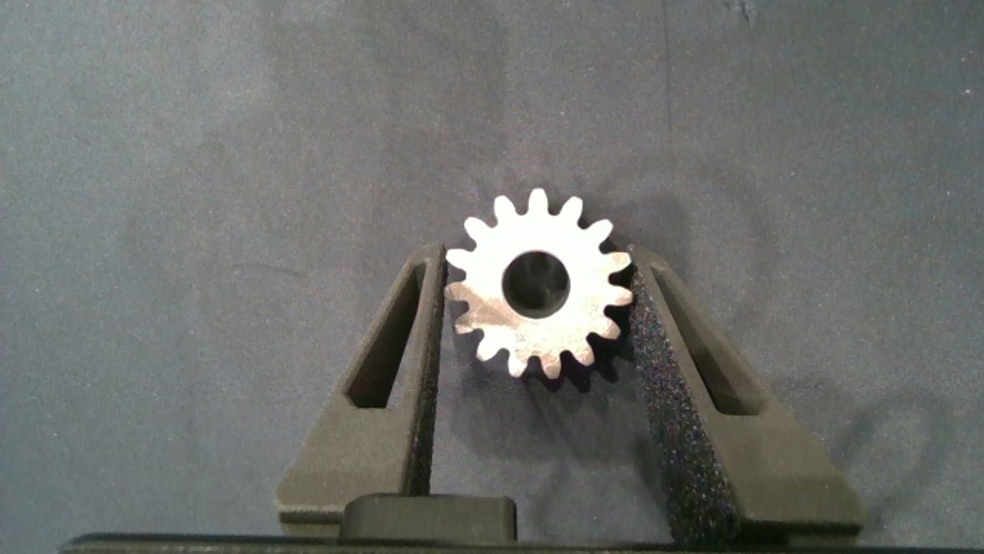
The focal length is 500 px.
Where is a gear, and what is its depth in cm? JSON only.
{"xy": [538, 291], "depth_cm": 13.2}
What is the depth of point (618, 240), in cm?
13.3
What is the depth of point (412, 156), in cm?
13.7
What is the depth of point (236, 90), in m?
0.141
